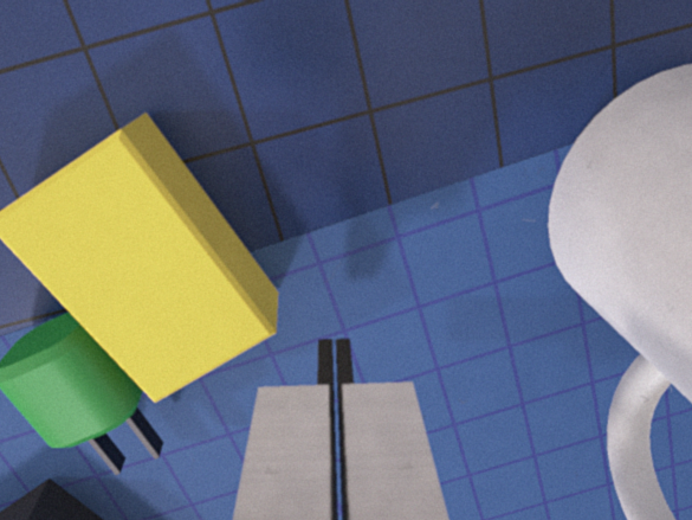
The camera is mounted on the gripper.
(1) How much further along its pointing direction must the tool tip go to reach the level of the surface at (454,450)?
Solution: About 2.8 centimeters.
(2) Tell me whether the charger at (73,390) sits left of the fingers. (yes/no)
Solution: yes
(3) Out of the surface at (541,411) and the block at (143,260), which is closer to the end effector?
Solution: The closer one is the block at (143,260).
(4) What is the distance that the fingertips are from the surface at (451,377)?
Solution: Something like 5.0 centimeters.
(5) For alignment with the surface at (454,450), how should the TCP move sideways and vertically in the tool frame?
Solution: Needs 4.0 centimeters right and 5.0 centimeters down to point at the surface at (454,450).
(6) Please report the distance between the lens and the charger at (73,390).
Solution: That's 14.0 centimeters.
(7) From the gripper's perspective, how far above or below its aim is the charger at (73,390)?
Solution: Should be 0.4 centimeters down.
